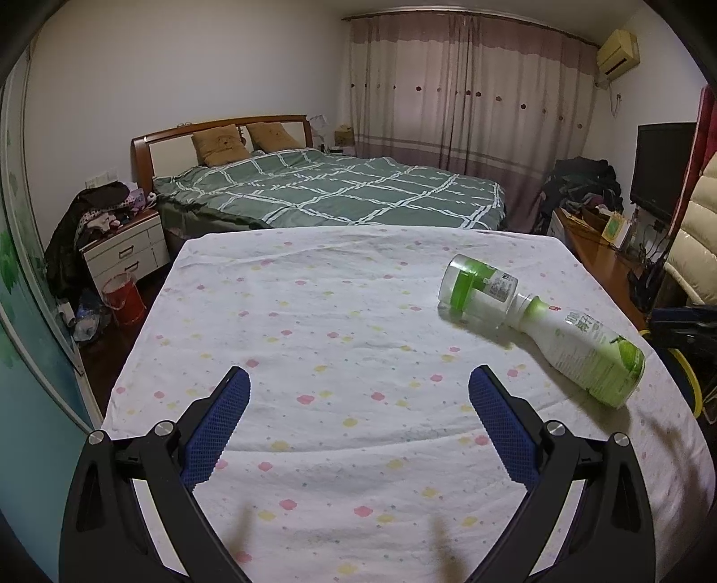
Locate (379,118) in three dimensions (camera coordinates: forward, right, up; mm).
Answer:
(2806, 290, 2112)

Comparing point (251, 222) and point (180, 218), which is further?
point (180, 218)

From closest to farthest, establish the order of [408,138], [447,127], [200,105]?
1. [200,105]
2. [447,127]
3. [408,138]

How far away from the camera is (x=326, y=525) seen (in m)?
0.110

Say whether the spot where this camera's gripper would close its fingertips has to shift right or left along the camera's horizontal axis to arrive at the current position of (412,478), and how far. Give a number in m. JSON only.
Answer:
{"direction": "right", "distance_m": 0.034}

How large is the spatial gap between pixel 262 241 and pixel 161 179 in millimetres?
1869

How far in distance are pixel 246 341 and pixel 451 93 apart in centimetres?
323.1

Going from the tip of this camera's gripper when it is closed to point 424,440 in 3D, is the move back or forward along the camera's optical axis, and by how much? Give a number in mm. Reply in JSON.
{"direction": "forward", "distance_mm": 26}

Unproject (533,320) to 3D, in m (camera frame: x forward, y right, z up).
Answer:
(0.223, 0.171, -0.025)

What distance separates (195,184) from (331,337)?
5.879 ft

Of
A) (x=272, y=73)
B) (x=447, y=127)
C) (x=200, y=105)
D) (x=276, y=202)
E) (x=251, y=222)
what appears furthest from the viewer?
(x=447, y=127)

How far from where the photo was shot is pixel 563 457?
4.8 centimetres

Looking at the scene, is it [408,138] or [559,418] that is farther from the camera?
[408,138]

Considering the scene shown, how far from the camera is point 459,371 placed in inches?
8.13

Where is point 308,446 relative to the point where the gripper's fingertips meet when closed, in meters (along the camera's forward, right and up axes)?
(0.021, -0.029, -0.059)

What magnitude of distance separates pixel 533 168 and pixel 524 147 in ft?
0.812

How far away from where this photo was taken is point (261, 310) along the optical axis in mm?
258

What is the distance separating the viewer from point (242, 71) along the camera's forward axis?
1729 mm

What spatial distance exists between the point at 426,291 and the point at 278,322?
160 millimetres

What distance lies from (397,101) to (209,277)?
129.20 inches

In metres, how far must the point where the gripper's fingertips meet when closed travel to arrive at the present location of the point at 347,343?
0.099

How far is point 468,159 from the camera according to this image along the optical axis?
256.0cm

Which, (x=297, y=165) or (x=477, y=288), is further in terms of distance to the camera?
(x=297, y=165)

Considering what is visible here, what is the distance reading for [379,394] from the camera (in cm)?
18.7

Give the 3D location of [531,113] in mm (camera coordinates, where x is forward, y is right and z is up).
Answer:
(1933, 1810, 1873)

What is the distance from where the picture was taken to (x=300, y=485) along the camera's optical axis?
0.129 meters

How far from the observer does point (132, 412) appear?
0.146 m
